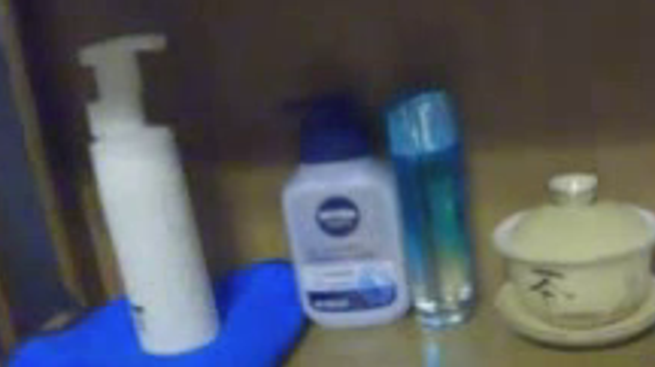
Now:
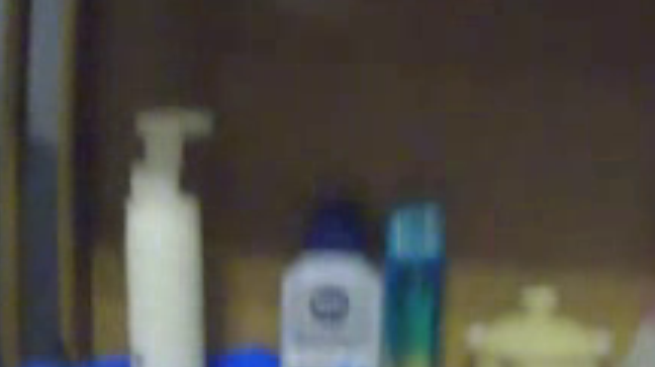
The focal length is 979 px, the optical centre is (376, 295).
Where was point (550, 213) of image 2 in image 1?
[574, 78]
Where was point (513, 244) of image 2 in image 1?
[537, 117]
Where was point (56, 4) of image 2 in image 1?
out of view
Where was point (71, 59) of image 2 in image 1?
out of view
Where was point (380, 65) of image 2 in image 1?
out of view
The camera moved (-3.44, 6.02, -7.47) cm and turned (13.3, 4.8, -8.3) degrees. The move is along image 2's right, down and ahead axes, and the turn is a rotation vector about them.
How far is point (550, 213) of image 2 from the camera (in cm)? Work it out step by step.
Same point in image 1: (574, 78)
Lens distortion: too large to triangulate
Estimated depth ≈ 58.6 cm
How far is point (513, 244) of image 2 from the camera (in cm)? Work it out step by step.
Same point in image 1: (537, 117)
Lens distortion: too large to triangulate
Estimated depth ≈ 59.3 cm
